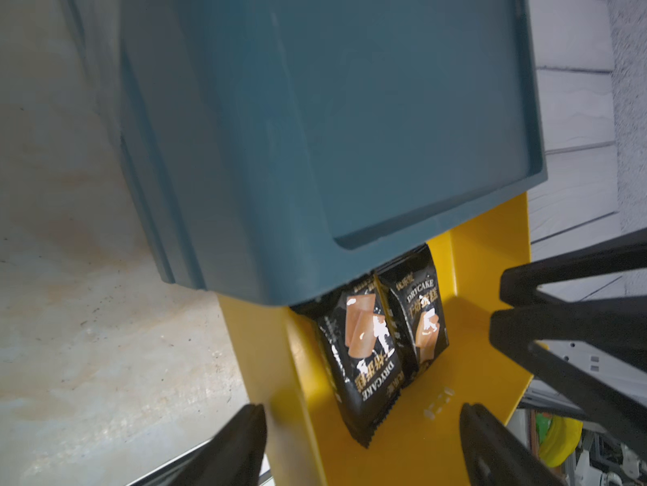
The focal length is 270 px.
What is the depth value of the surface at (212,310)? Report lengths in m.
Maybe 0.259m.
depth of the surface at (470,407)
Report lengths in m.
The surface at (470,407) sits about 0.082m away.
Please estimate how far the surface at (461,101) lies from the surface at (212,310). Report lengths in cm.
About 24.6cm.
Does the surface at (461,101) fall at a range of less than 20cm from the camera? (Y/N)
Y
